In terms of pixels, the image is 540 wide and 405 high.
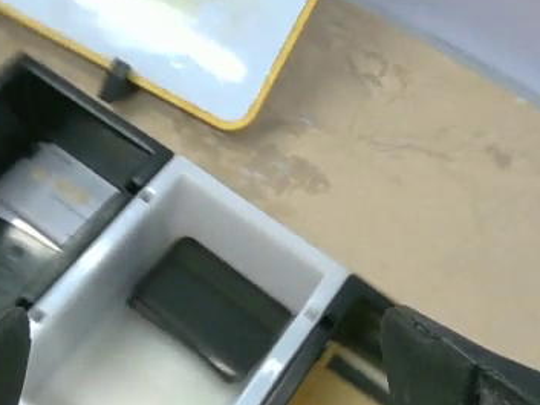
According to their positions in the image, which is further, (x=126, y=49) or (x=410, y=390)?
(x=126, y=49)

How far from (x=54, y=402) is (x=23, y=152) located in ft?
0.549

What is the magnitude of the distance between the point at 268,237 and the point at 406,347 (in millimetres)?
209

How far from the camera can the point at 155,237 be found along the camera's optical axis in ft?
1.175

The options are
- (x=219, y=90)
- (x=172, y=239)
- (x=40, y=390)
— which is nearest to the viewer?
(x=40, y=390)

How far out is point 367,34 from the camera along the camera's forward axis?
1.767 feet

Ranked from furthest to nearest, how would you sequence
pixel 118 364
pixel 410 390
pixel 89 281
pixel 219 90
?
pixel 219 90, pixel 118 364, pixel 89 281, pixel 410 390

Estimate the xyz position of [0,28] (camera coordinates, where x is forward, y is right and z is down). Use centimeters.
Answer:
(46.2, -21.1, -13.6)

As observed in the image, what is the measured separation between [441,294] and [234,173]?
169 mm

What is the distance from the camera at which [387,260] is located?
434 millimetres

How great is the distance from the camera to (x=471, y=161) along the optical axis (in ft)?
1.618

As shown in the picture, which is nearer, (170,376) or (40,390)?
(40,390)

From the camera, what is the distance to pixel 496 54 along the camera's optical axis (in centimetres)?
55.3

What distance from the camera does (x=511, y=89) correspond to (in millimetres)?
540

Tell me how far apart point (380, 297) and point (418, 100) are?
234 mm

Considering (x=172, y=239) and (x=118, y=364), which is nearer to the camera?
(x=118, y=364)

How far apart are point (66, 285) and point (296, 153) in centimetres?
22.1

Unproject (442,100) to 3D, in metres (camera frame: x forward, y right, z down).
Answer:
(0.519, 0.141, -0.083)

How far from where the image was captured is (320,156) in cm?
46.5

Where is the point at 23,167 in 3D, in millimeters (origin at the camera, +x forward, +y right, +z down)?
(398, -168, -24)

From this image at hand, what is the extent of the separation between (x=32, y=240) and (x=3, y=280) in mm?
32

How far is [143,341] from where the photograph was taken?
0.365 meters

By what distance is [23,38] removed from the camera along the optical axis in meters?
0.462
